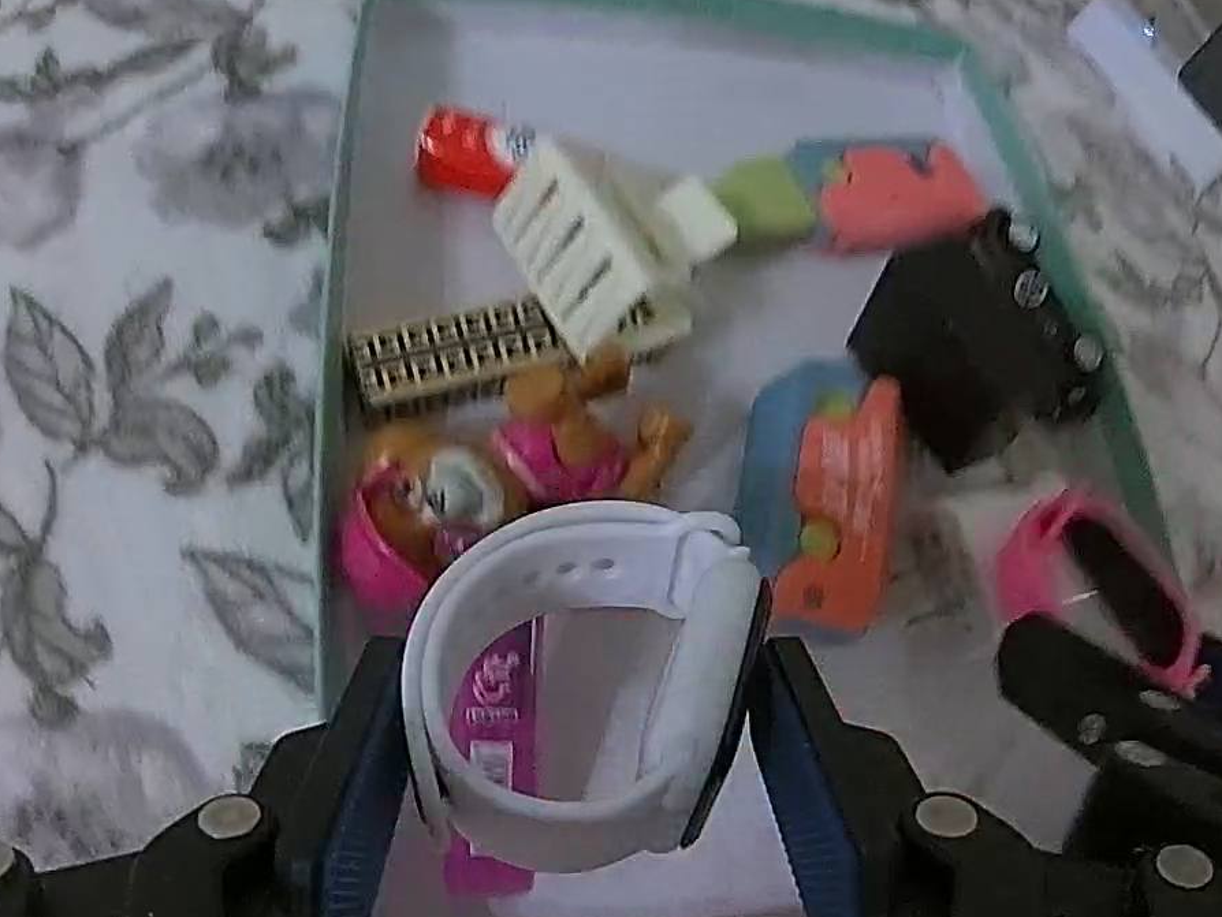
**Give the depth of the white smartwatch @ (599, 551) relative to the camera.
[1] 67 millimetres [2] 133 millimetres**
2

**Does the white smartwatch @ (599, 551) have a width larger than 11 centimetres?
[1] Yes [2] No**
2

